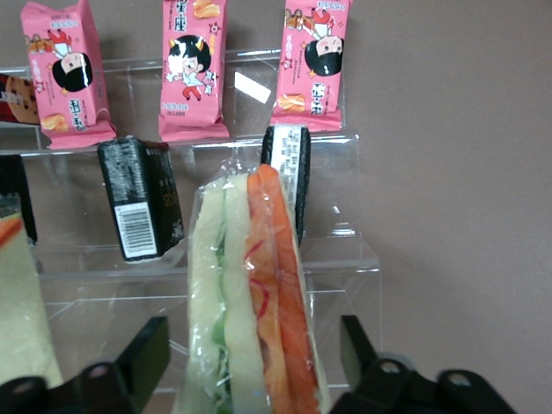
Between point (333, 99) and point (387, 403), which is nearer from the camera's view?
point (387, 403)

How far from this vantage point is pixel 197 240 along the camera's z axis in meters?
0.161

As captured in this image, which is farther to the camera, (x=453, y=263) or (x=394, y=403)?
(x=453, y=263)

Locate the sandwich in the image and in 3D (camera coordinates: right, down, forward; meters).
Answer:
(254,303), at (-0.009, 0.039, 0.138)

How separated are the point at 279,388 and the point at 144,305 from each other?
0.283m

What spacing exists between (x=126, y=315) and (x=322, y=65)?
0.316m

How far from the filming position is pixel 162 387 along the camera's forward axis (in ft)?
1.218

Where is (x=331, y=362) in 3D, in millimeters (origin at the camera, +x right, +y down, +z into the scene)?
(59, 166, 359)

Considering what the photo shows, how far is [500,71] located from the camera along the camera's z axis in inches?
12.52

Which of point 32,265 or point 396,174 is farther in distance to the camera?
point 396,174

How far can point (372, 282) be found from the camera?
0.347m

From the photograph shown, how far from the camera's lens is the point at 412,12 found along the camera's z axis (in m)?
0.315

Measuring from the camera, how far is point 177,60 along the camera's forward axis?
26.6cm

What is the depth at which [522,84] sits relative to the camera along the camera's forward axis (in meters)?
0.318

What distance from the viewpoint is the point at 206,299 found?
142 mm

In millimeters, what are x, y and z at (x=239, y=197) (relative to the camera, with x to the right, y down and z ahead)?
(-18, -5, 174)

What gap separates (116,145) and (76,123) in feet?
0.369

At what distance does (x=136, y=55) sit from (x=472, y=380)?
36.2 cm
